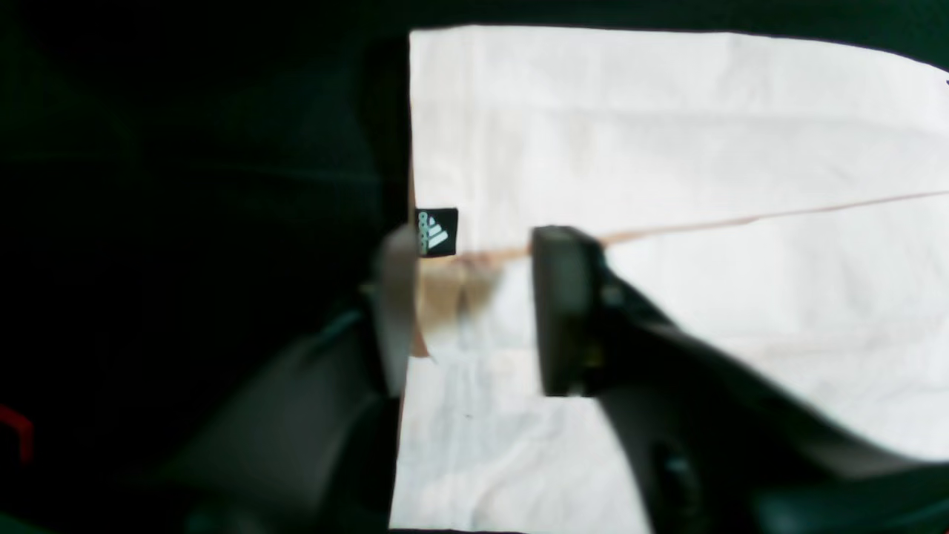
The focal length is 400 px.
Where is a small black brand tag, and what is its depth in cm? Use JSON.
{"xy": [435, 231], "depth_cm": 15.4}
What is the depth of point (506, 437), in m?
0.18
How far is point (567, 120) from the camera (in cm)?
14.9
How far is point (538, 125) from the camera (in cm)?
14.9
